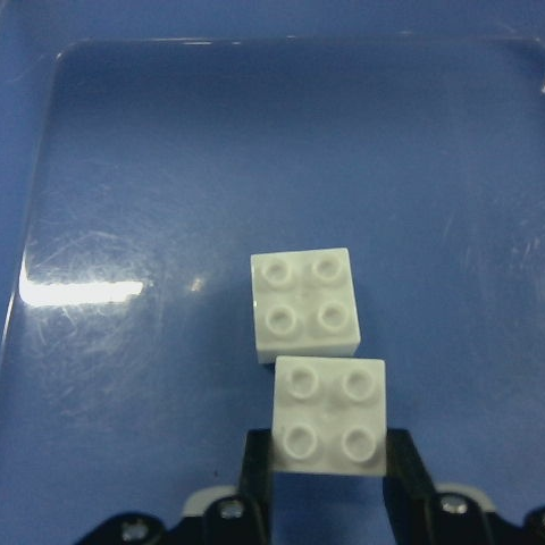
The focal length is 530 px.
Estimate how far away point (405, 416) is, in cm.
17.1
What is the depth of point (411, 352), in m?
0.179
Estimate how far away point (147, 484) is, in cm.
16.2
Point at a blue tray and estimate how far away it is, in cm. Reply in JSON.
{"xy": [120, 148], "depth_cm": 20.9}
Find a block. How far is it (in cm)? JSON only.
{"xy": [329, 413], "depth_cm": 14.6}
